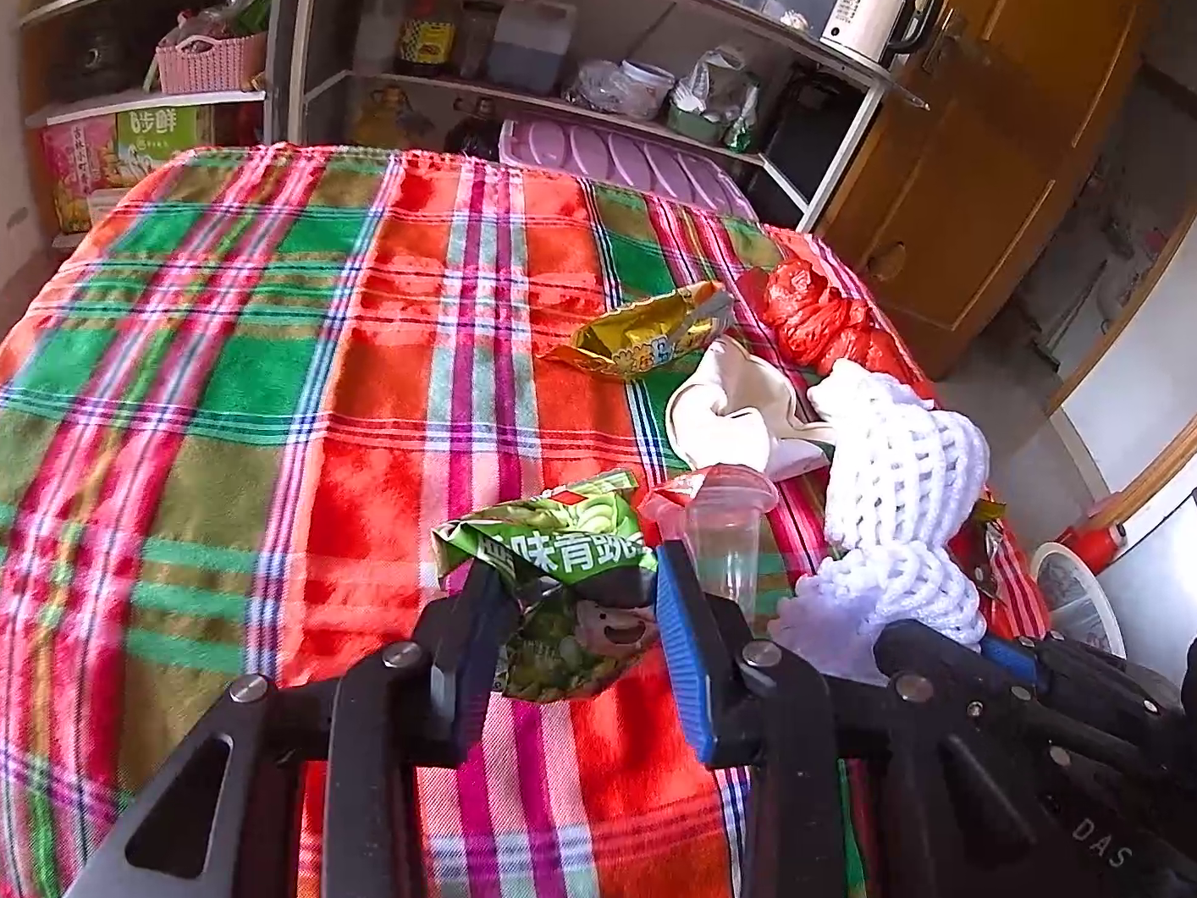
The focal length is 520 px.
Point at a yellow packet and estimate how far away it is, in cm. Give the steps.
Position in the image: (642, 336)
Edges: (634, 301), (658, 370)
Apparent size = sqrt((658 - 634)^2 + (370 - 301)^2) = 73 px
Real size ≈ 3.3 cm
Distance from the camera = focal length * real size / apparent size = 520 * 3.3 / 73 = 23.5 cm
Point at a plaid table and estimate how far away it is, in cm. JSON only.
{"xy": [252, 378], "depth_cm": 17.8}
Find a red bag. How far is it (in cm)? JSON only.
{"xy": [819, 319], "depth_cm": 26.4}
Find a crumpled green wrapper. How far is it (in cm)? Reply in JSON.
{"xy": [565, 590], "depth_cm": 11.2}
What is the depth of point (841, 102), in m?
1.037
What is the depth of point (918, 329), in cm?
131.9
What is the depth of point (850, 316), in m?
0.262
